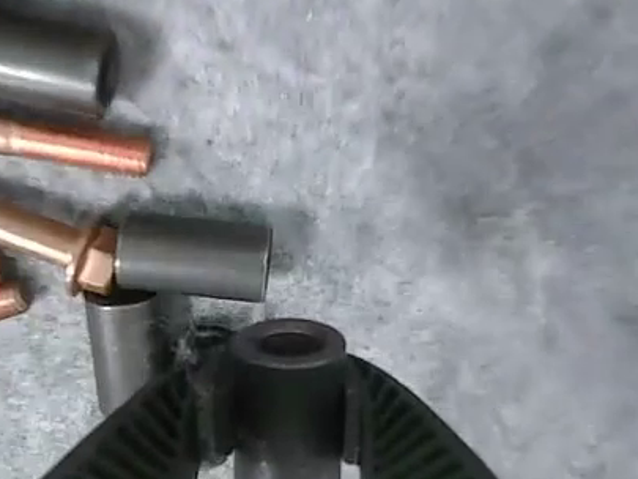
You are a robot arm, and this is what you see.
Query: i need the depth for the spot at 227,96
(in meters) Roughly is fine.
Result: 0.16 meters
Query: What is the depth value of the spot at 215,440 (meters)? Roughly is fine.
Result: 0.12 meters
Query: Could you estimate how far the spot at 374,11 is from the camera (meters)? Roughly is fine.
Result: 0.15 meters
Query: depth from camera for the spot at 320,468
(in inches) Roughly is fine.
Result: 5 inches
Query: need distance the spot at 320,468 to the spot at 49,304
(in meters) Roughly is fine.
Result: 0.09 meters
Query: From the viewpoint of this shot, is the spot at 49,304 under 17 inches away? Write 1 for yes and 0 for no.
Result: 1
